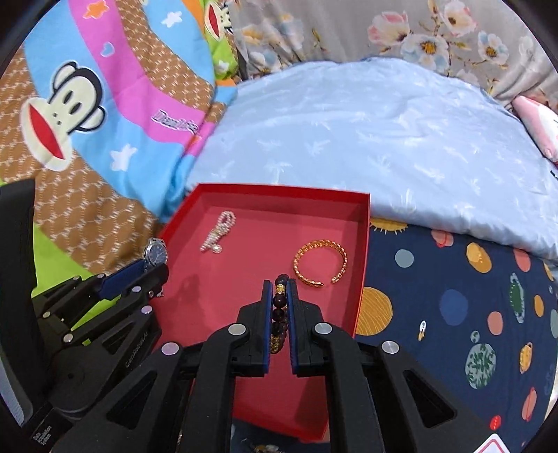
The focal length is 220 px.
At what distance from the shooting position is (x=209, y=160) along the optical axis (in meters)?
0.345

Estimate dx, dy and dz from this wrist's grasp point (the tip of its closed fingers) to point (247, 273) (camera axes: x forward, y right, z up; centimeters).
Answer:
(11.7, -3.8, -0.8)

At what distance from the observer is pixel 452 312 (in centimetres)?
16.6

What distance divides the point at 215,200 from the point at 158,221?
0.094 metres

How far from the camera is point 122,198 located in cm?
29.4

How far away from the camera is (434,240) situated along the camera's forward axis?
0.222 meters

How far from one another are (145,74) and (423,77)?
0.904 metres

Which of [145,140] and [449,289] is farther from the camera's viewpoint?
[145,140]

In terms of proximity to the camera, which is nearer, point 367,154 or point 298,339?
point 298,339

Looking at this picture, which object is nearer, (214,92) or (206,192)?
(206,192)

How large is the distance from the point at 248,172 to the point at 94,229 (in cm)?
26.0

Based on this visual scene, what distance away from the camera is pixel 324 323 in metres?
0.082

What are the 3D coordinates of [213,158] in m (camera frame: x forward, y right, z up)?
(0.348, -0.116, 0.134)

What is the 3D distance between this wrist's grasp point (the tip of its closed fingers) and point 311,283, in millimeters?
95

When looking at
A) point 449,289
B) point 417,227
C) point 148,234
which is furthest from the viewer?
point 148,234

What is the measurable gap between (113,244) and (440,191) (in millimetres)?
466

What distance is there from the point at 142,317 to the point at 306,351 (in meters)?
0.081

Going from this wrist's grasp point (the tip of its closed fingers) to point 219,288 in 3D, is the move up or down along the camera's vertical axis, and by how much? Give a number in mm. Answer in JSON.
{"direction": "down", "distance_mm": 26}

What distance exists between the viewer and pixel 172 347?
0.066 metres

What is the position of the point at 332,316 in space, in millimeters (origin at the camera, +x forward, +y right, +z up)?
(196, 51, -80)

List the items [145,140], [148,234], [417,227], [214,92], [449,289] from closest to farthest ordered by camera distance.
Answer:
[449,289], [417,227], [148,234], [145,140], [214,92]

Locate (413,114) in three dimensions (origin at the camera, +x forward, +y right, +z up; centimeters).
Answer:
(36.4, 30.0, 27.2)

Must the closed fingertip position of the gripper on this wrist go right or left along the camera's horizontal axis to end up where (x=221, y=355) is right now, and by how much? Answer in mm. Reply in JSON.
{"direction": "left", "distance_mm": 21}

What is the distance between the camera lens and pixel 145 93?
1.104ft

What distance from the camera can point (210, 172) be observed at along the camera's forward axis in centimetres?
32.1

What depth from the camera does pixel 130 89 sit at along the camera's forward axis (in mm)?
305

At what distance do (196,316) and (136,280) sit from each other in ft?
0.370
